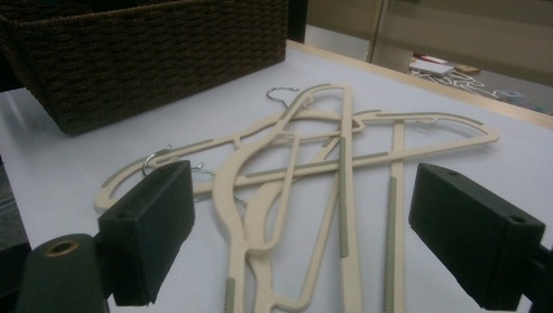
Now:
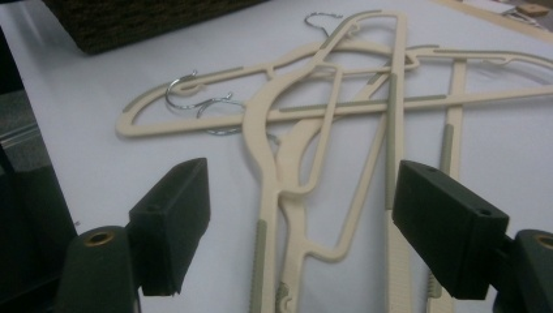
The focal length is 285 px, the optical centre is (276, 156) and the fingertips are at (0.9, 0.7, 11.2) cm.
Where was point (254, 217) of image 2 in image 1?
[224, 276]
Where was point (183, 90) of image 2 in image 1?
[158, 163]
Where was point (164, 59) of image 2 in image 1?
[142, 136]
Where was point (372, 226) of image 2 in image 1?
[330, 275]
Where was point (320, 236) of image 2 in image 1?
[285, 289]
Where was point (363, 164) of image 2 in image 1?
[320, 219]
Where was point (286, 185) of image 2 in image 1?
[252, 244]
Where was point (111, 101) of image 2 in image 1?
[91, 178]
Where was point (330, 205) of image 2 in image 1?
[293, 258]
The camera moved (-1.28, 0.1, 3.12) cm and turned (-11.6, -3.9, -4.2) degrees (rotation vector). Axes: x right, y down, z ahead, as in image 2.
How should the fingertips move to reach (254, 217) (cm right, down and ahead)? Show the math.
Match in image 1: (224, 276)
Lens distortion: small
With the camera's turn undone = (224, 276) rotated by (11.6, 3.9, 4.2) degrees = (240, 209)
Disparity in x = 240 − 254 = -14 px
Pixels from centre = 240 − 276 = -36 px
Depth = (focal length × move right − pixels from centre × move ahead) ÷ disparity = (285 × (-1.28) − (-36) × 3.12) ÷ (-14) = (-364.8 − (-112.32)) ÷ (-14) = -252.48 ÷ (-14) = 18.0 cm
Right of the camera = (x − centre x) × depth ÷ focal length = (254 − 276) × 18.0 ÷ 285 = -1.4 cm
Down from the camera = (y − centre y) × depth ÷ focal length = (217 − 156) × 18.0 ÷ 285 = 3.9 cm
From the fingertips = (right, down, depth) − fingertips = (-1.4, 3.9, 18.0) − (0.9, 0.7, 11.2) = (-2.3, 3.2, 6.8) cm
Would the fingertips close on that exact spot? no
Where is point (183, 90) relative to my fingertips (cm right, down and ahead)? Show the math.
Match in image 1: (158, 163)
Lens distortion: small
With the camera's turn undone = (158, 163) rotated by (11.6, 3.9, 4.2) degrees = (180, 97)
Disparity in y = 97 − 90 = 7 px, too small to triangulate
Depth ≈ 27.1 cm
Right of the camera = (x − centre x) × depth ÷ focal length = (183 − 276) × 27.1 ÷ 285 = -8.8 cm
Down from the camera = (y − centre y) × depth ÷ focal length = (90 − 156) × 27.1 ÷ 285 = -6.3 cm
From the fingertips = (right, down, depth) − fingertips = (-8.8, -6.3, 27.1) − (0.9, 0.7, 11.2) = (-9.7, -7.0, 15.9) cm
Would the fingertips close on that exact spot? no
